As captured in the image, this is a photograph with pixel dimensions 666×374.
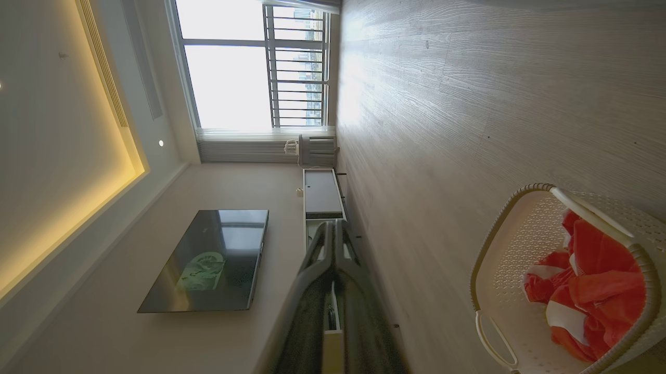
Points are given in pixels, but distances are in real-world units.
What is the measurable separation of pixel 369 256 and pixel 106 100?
328.2 cm

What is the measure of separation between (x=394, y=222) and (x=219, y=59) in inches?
135.07

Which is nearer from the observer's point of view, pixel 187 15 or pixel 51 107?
pixel 51 107

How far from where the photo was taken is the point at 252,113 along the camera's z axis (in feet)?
12.517

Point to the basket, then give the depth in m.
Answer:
[500,228], 0.455 m

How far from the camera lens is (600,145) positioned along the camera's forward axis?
15.96 inches

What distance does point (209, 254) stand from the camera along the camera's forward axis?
7.013 feet

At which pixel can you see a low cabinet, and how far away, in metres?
(319,194), 2.356 metres

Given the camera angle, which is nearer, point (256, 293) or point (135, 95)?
point (256, 293)

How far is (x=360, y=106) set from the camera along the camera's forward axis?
218.5 centimetres

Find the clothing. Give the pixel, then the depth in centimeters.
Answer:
[593, 291], 34.2 centimeters

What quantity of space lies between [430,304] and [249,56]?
3677 millimetres

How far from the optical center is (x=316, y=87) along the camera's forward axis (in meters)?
3.598

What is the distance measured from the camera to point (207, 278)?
75.52 inches

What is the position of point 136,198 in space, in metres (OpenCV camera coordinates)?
(-2.265, 0.147, 2.933)

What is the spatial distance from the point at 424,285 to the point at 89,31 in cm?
372.2

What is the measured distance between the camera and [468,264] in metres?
0.781

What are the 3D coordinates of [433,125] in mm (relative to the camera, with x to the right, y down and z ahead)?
(383, -228, 968)

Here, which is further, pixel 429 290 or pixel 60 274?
pixel 60 274

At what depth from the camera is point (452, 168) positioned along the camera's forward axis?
0.843 meters

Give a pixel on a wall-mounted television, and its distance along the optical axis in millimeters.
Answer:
(213, 259), 2074 millimeters
